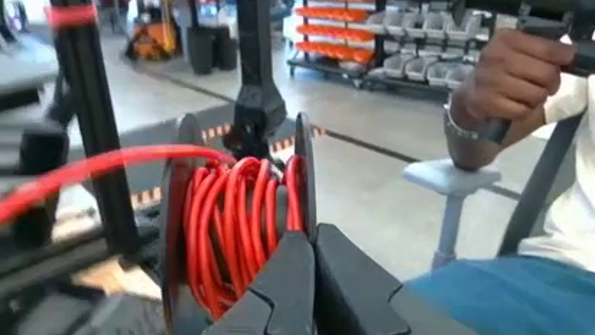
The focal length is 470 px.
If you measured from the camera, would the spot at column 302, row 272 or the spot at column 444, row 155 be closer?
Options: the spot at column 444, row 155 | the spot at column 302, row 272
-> the spot at column 302, row 272
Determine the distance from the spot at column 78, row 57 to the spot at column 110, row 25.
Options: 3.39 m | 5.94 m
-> 5.94 m
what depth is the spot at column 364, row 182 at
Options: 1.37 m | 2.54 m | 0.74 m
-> 2.54 m
